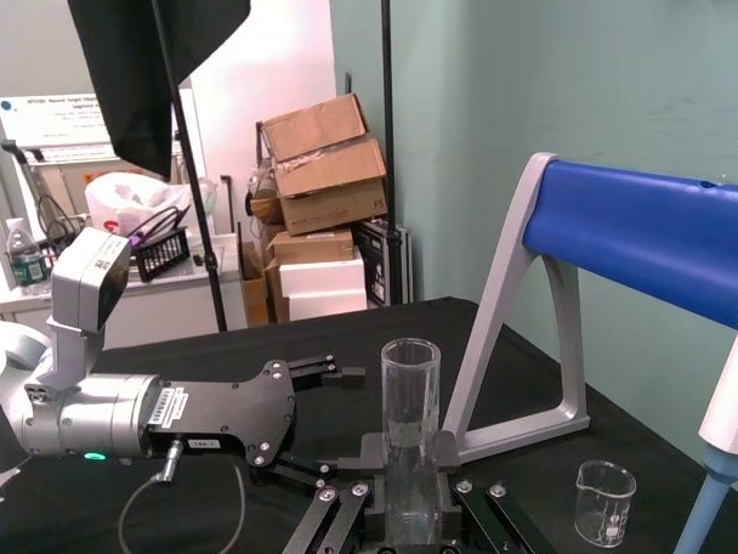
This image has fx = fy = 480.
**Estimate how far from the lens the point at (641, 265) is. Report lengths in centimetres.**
28.1

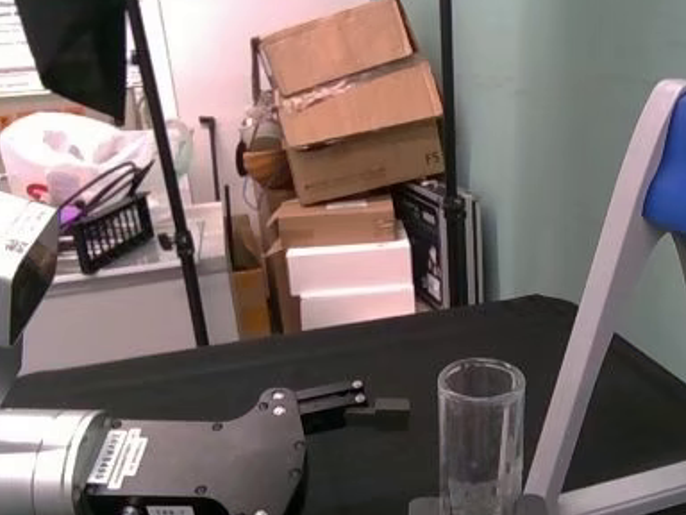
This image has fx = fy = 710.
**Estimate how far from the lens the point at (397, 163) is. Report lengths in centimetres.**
184.6

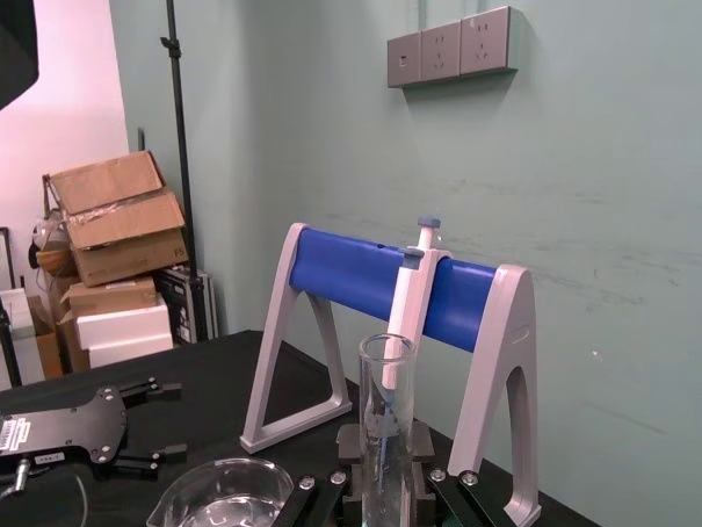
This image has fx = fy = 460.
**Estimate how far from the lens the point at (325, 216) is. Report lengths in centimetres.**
118.3

